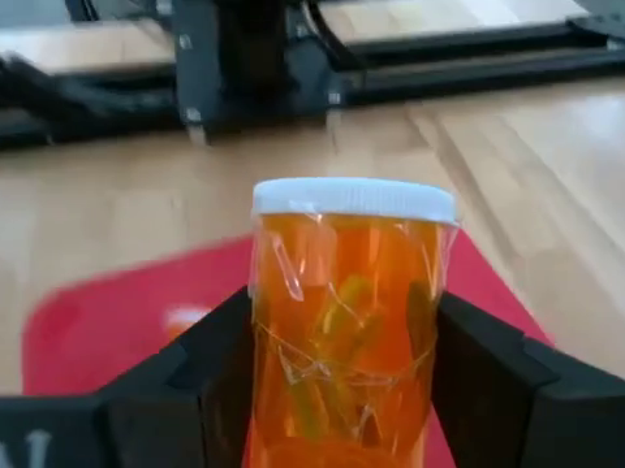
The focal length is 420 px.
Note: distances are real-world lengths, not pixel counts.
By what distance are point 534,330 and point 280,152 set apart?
8.39 inches

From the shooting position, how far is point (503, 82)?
372 mm

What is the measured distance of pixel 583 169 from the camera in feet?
1.031

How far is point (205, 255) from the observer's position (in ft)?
0.589

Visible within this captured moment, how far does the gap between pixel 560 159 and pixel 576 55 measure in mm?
137

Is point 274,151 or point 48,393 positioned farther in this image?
point 274,151

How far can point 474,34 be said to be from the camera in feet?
1.298

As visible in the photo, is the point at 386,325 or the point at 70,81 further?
the point at 70,81

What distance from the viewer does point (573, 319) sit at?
0.238m

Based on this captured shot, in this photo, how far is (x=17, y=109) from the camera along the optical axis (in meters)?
0.311

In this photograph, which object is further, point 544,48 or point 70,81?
point 544,48

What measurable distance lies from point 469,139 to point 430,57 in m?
0.099

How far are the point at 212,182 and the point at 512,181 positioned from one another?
0.215 metres

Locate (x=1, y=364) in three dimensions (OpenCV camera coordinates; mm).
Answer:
(-161, 68, 210)

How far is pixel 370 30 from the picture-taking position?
0.424 metres

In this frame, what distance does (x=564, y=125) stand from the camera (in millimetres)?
347

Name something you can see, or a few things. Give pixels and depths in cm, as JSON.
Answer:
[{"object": "white cap", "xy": [353, 199], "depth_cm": 7.9}, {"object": "orange medicine bottle", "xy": [352, 339], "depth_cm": 7.8}]

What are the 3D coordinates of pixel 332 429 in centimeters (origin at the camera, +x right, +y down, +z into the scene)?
(0.4, 3.7, 7.9)
